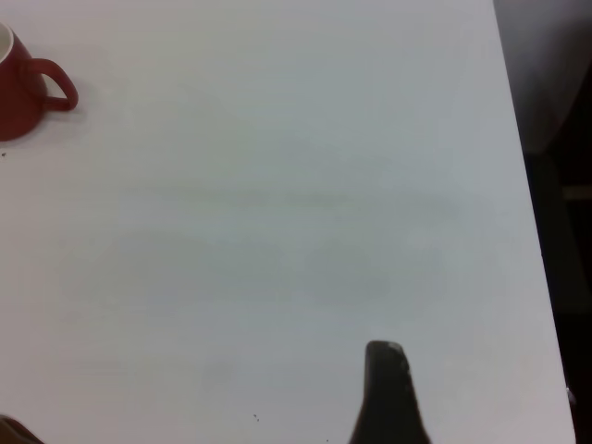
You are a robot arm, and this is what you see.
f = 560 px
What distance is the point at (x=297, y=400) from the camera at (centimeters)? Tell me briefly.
Measured from the camera, the point at (x=297, y=400) is 45.2 centimeters away.
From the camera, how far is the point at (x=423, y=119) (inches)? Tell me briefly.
The point at (x=423, y=119) is at a depth of 23.3 inches.
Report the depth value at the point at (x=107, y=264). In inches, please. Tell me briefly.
Relative to the camera, the point at (x=107, y=264) sits at a depth of 19.7 inches.
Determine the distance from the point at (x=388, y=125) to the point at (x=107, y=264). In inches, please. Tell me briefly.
The point at (x=107, y=264) lies at a distance from the point at (x=388, y=125) of about 12.2 inches.
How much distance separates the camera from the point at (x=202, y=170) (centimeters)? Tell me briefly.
The z-distance from the camera to the point at (x=202, y=170) is 55.1 centimeters.
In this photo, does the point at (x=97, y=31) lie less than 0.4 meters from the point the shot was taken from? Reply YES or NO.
NO
